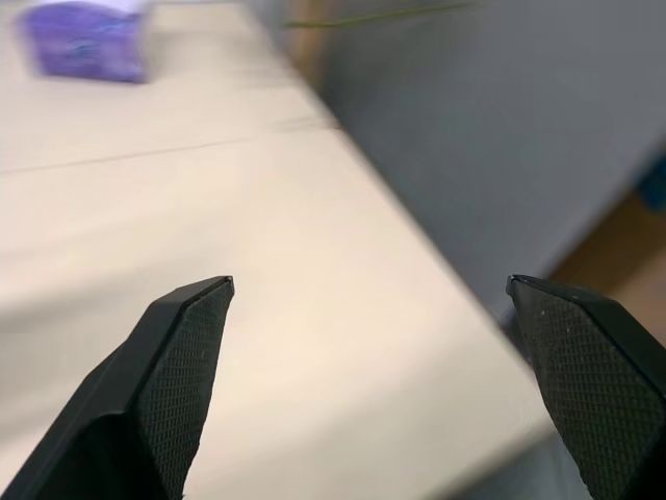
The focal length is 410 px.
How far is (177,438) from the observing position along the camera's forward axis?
7.0 cm

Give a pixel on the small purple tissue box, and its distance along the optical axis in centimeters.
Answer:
(85, 39), 46.4 centimeters

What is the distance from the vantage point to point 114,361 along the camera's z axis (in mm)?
65

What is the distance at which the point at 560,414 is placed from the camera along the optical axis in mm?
81

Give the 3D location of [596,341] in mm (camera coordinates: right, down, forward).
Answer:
(47, 16, 71)

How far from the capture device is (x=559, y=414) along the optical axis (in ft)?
0.266

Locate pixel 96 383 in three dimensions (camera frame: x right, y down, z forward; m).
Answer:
(-0.035, 0.020, 0.062)

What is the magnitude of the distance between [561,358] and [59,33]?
57.4 centimetres

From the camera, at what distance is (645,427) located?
61 mm

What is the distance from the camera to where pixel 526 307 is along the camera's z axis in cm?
9.7

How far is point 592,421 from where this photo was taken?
0.071 meters

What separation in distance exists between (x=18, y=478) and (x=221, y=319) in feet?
0.154

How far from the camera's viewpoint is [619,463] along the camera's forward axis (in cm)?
6.5
